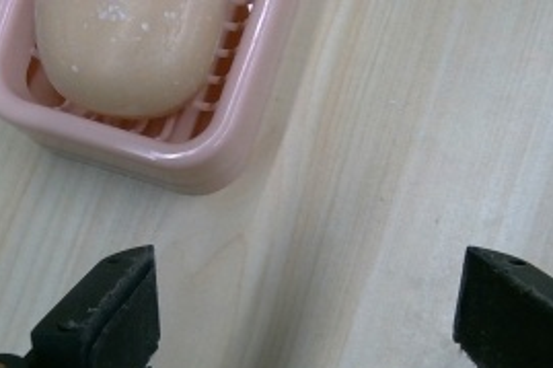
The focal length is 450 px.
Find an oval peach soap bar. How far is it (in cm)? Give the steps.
Position in the image: (126, 48)
Opposite edges: (42, 58), (212, 58)
Apparent size = 212 - 42 = 170 px
Real size ≈ 5.0 cm
Distance from the camera = focal length * real size / apparent size = 450 * 5.0 / 170 = 13.2 cm
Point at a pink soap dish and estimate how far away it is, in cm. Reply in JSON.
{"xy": [183, 149], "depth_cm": 13.2}
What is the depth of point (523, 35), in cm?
16.8
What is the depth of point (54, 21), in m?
0.126
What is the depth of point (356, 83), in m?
0.167
